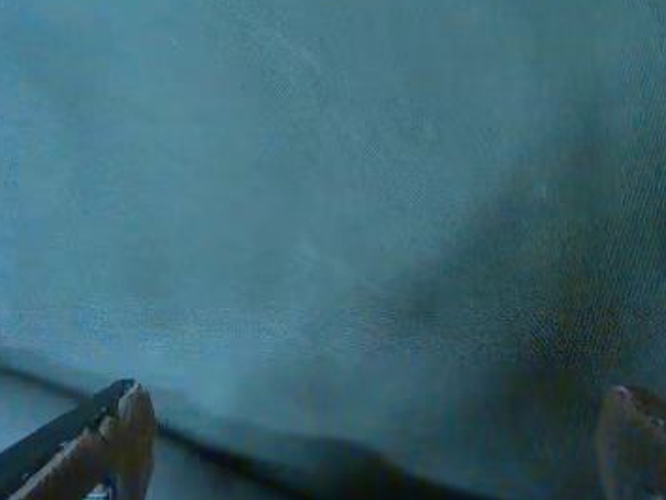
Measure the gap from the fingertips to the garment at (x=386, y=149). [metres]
Around 0.081 m to the garment at (x=386, y=149).
